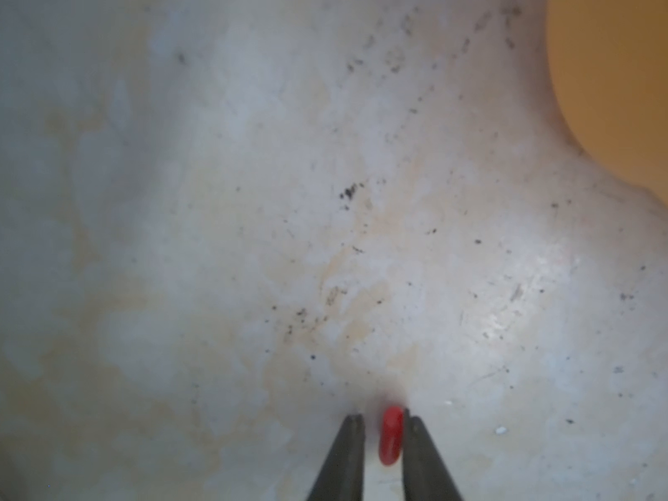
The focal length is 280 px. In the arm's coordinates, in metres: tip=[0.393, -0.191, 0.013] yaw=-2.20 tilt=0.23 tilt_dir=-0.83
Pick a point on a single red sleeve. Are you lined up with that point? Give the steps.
Single red sleeve: pixel (391, 433)
Going straight down, the gripper lands at: (373, 422)
Gap right in the picture ≈ 0.006 m
Gap up in the picture ≈ -0.002 m
Picture right, in the arm's axes = (cos(yaw), sin(yaw)) = (cos(-2.20), sin(-2.20)) = (-0.589, -0.808)
Picture up, in the arm's axes = (-sin(yaw), cos(yaw)) = (0.808, -0.589)
Move = gap right × picture right + gap up × picture up = 0.006 × (-0.589, -0.808) + (-0.002) × (0.808, -0.589) = (-0.005, -0.004) m
Goal = tip + move = (0.393, -0.191) + (-0.005, -0.004) = (0.388, -0.195) m
Length of the move = √((-0.005)² + (-0.004)²) = 0.006 m
Lined up (within 0.02 m)? 0.006 < 0.02, so yes
